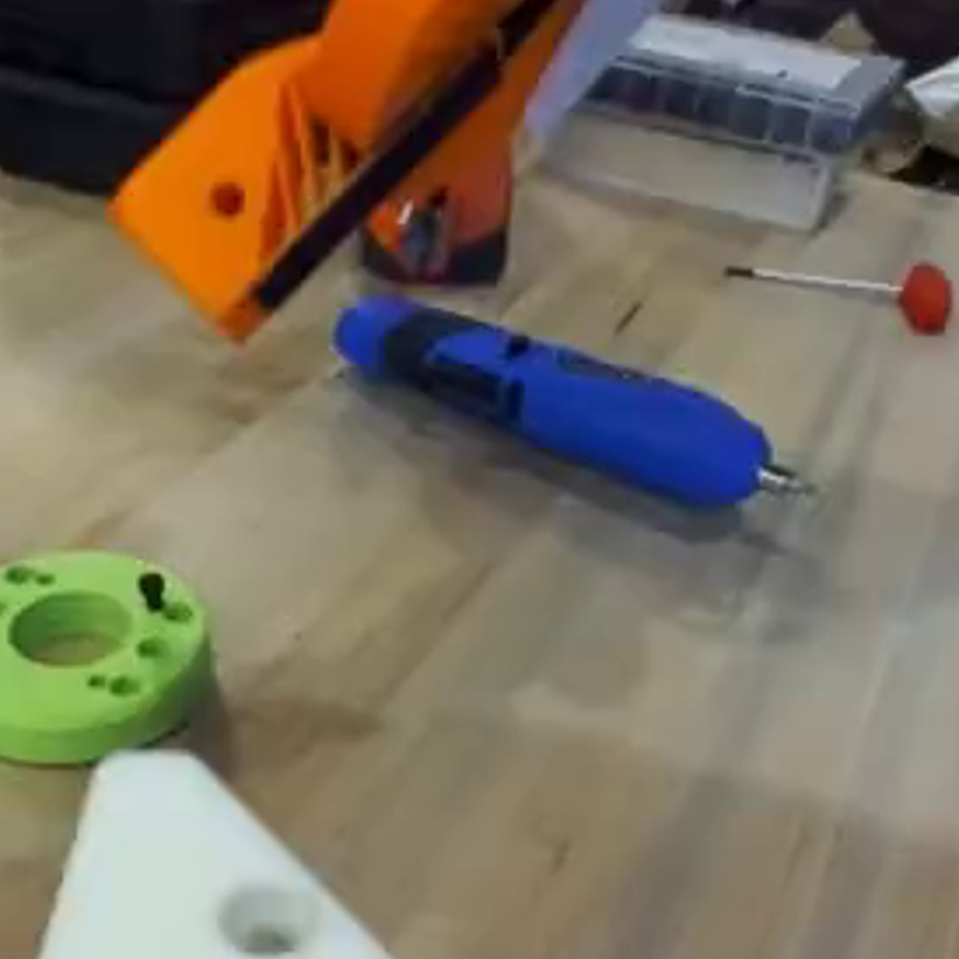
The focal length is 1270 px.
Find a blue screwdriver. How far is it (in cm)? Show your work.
Pixel: (607, 414)
Opposite edges: (342, 321), (806, 487)
Size in pixels = sqrt((806 - 342)^2 + (487 - 321)^2) = 493 px
True size: about 22.1 cm
Distance from the camera = focal length * true size / size in pixels = 1270 * 22.1 / 493 = 56.9 cm
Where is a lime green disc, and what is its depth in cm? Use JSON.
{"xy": [71, 659], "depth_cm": 42.4}
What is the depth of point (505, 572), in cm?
49.0
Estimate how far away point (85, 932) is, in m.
0.130
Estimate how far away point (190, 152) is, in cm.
27.8
